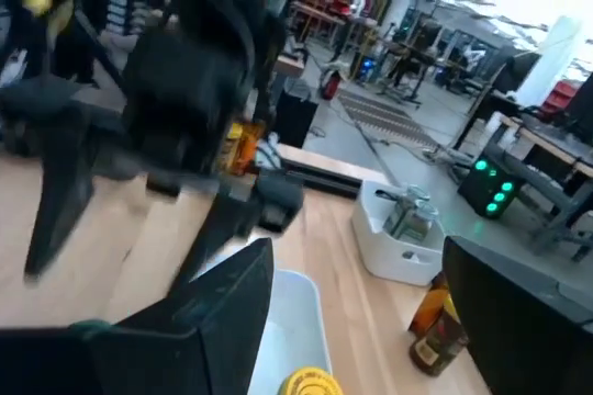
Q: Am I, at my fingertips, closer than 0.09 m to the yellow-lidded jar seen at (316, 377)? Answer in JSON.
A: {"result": false}
